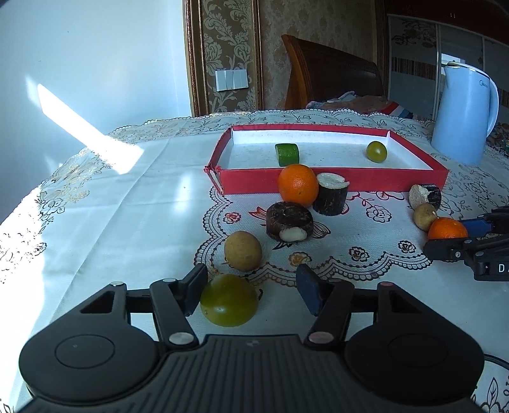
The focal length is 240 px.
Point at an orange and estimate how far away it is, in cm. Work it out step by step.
Position in the image: (297, 182)
Edge pixels: (278, 178), (318, 190)
Apparent size = √((318 - 278)² + (190 - 178)²) = 42 px
Real size ≈ 3.9 cm
Distance = focal length × real size / apparent size = 240 × 3.9 / 42 = 22.3 cm
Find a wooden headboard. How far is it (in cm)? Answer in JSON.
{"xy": [324, 72], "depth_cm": 125.9}
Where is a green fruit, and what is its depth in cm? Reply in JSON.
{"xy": [228, 300], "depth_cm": 12.1}
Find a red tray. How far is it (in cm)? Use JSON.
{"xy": [326, 146], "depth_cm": 39.0}
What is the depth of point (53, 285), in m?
0.151
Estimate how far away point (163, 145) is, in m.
0.435
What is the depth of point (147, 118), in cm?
78.4
